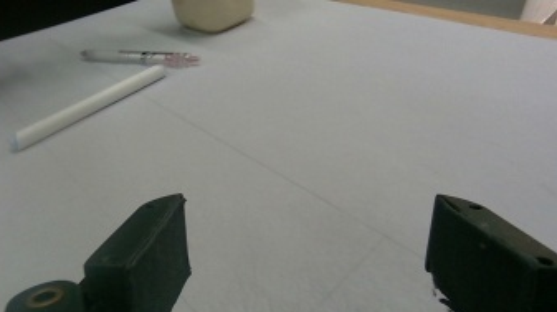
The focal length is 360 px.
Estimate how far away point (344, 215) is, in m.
0.194
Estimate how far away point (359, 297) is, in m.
0.158
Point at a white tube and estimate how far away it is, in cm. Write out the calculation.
Position in the image: (81, 109)
Edges: (10, 145), (162, 69)
Size in the image = sqrt((162 - 10)**2 + (145 - 69)**2) = 170 px
Real size ~ 14.1 cm
Depth = focal length * real size / size in the image = 360 * 14.1 / 170 = 29.9 cm
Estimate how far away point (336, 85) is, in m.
0.299
